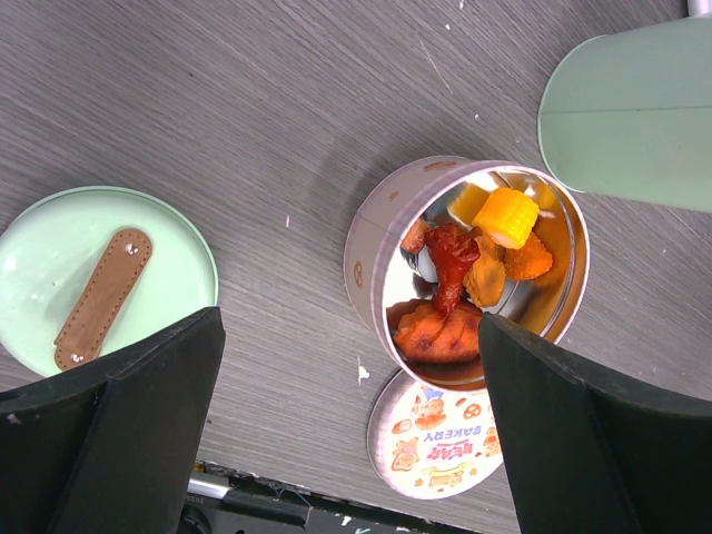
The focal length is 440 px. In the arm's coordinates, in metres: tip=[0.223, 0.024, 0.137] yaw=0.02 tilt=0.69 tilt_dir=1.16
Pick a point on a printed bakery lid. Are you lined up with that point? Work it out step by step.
Printed bakery lid: pixel (434, 442)
Where the gripper would land, going straight down: (284, 246)
Offset right in the picture: about 0.107 m
Offset up in the picture: about -0.155 m
Picture right, in the arm's axes = (cos(yaw), sin(yaw)) = (cos(0.02), sin(0.02)) = (1.000, 0.020)
Picture up, in the arm's axes = (-sin(yaw), cos(yaw)) = (-0.020, 1.000)
Move = offset right * picture right + offset up * picture up = 0.107 * (1.000, 0.020) + (-0.155) * (-0.020, 1.000) = (0.110, -0.153) m
Goal = tip + move = (0.223, 0.024) + (0.110, -0.153) = (0.333, -0.129) m
Distance to move = sqrt(0.110^2 + (-0.153)^2) = 0.188 m
Lined up (within 0.02 m)? 0.188 >= 0.02, so no
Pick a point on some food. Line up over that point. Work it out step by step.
Food: pixel (453, 249)
Where the gripper would land, going straight down: (284, 246)
Offset right in the picture: about 0.090 m
Offset up in the picture: about 0.002 m
Picture right, in the arm's axes = (cos(yaw), sin(yaw)) = (cos(0.02), sin(0.02)) = (1.000, 0.020)
Picture up, in the arm's axes = (-sin(yaw), cos(yaw)) = (-0.020, 1.000)
Move = offset right * picture right + offset up * picture up = 0.090 * (1.000, 0.020) + 0.002 * (-0.020, 1.000) = (0.090, 0.004) m
Goal = tip + move = (0.223, 0.024) + (0.090, 0.004) = (0.313, 0.028) m
Distance to move = sqrt(0.090^2 + 0.004^2) = 0.090 m
Lined up before moving (within 0.02 m)? 0.090 >= 0.02, so no
